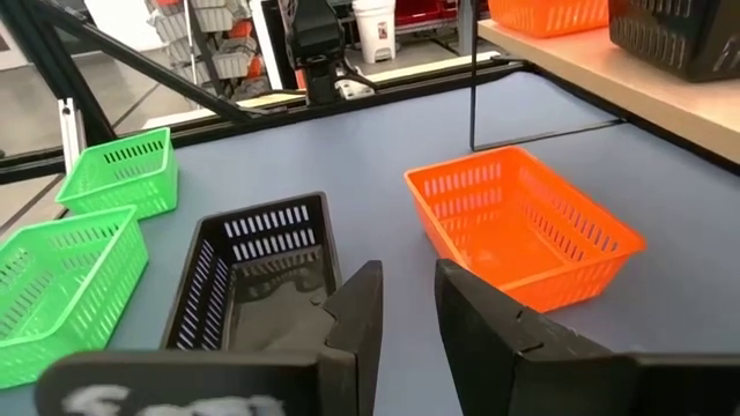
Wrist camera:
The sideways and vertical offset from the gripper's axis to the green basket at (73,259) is 28.6 centimeters to the left and 10.6 centimeters down.
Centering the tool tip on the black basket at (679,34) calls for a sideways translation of 13.1 centimeters to the right.
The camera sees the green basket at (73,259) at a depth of 34.2 centimeters.
